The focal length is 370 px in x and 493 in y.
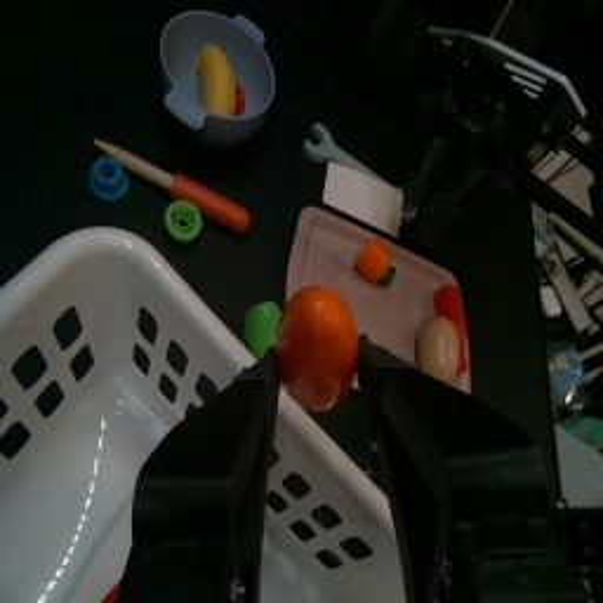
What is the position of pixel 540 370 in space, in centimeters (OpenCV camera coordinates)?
(31.1, 6.6, 47.9)

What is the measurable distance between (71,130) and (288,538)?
1.078ft

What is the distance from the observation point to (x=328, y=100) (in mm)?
499

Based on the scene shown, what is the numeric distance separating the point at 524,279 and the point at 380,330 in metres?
0.28

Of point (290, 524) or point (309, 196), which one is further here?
point (309, 196)

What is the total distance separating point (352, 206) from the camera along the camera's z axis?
0.45m

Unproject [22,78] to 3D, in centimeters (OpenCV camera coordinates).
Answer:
(-25.7, -15.5, 33.5)

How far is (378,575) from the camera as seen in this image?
0.24 meters

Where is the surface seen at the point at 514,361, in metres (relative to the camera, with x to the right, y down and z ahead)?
(0.270, 0.055, 0.467)

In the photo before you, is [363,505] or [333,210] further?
[333,210]

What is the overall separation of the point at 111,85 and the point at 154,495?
0.39 meters

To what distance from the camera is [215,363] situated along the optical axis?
8.49 inches

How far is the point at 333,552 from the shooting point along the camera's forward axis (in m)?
0.27

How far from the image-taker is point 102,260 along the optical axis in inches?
8.03

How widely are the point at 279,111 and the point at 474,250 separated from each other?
0.985ft

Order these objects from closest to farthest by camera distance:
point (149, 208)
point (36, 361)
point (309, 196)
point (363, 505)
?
1. point (363, 505)
2. point (36, 361)
3. point (149, 208)
4. point (309, 196)

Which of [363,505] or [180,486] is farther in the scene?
[363,505]

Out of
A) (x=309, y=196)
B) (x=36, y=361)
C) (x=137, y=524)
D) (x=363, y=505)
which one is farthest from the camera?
(x=309, y=196)

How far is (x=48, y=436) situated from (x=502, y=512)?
0.28 meters

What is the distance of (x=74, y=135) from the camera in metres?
0.34

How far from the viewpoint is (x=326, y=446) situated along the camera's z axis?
210 mm

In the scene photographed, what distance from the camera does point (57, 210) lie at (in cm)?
30.8

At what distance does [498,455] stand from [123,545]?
257 millimetres
